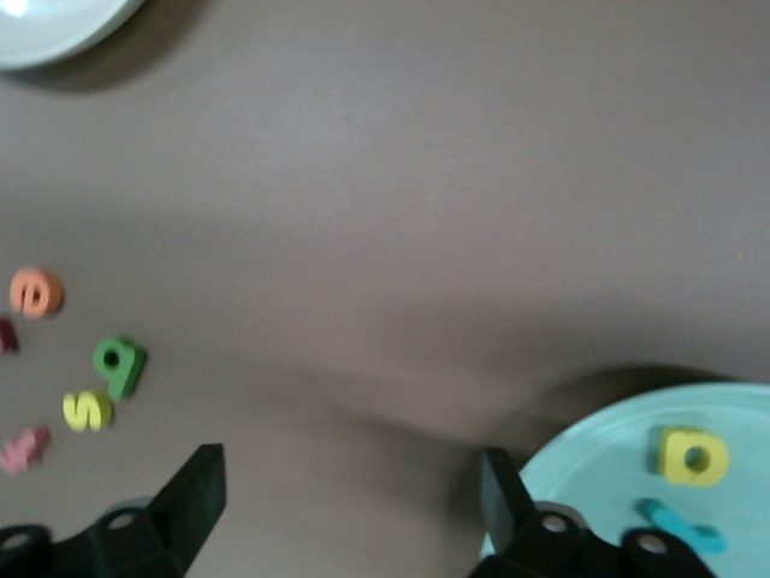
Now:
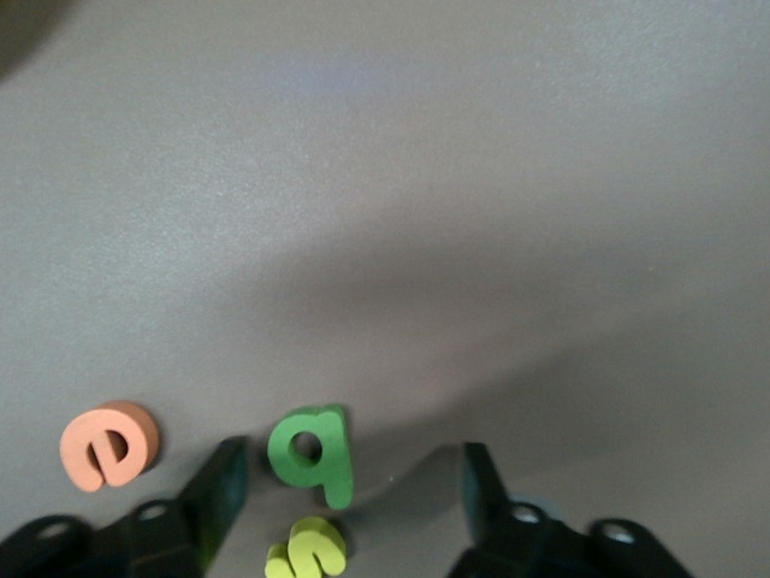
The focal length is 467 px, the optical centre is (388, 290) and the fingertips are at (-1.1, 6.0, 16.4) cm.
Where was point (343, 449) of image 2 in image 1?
[126, 372]
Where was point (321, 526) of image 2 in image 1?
[99, 398]
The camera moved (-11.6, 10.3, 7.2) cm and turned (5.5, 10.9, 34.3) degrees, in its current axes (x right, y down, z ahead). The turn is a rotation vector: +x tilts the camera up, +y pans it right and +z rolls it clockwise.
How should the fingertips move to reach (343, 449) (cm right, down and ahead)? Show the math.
Match in image 1: (126, 372)
Lens distortion: small
With the camera's turn undone = (126, 372) rotated by (-5.5, -10.9, -34.3) degrees = (113, 616)
Disparity in x = 113 - 343 = -230 px
Pixels from centre = 113 - 388 = -275 px
Depth = (focal length * move right - pixels from centre * move ahead) / disparity = (467 * (-11.6) - (-275) * 7.2) / (-230) = (-5417.2 - (-1980)) / (-230) = -3437.2 / (-230) = 14.9 cm
Right of the camera = (x - centre x) * depth / focal length = (343 - 388) * 14.9 / 467 = -1.4 cm
Down from the camera = (y - centre y) * depth / focal length = (449 - 290) * 14.9 / 467 = 5.1 cm
From the fingertips = (right, down, depth) - fingertips = (-1.4, 5.1, 14.9) - (-1.1, 6.0, 16.4) = (-0.3, -0.9, -1.5) cm
If I closed now, would that point be between the fingertips? maybe
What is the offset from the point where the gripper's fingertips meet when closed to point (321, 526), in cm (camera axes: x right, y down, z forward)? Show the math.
Match in image 1: (99, 398)
Lens distortion: small
With the camera's turn undone = (99, 398) rotated by (-5.5, -10.9, -34.3) degrees = (100, 664)
Disparity in x = 100 - 321 = -221 px
Pixels from centre = 100 - 388 = -288 px
Depth = (focal length * move right - pixels from centre * move ahead) / disparity = (467 * (-11.6) - (-288) * 7.2) / (-221) = (-5417.2 - (-2073.6)) / (-221) = -3343.6 / (-221) = 15.1 cm
Right of the camera = (x - centre x) * depth / focal length = (321 - 388) * 15.1 / 467 = -2.2 cm
Down from the camera = (y - centre y) * depth / focal length = (526 - 290) * 15.1 / 467 = 7.6 cm
From the fingertips = (right, down, depth) - fingertips = (-2.2, 7.6, 15.1) - (-1.1, 6.0, 16.4) = (-1.1, 1.6, -1.3) cm
If I closed now, would that point be between the fingertips? maybe
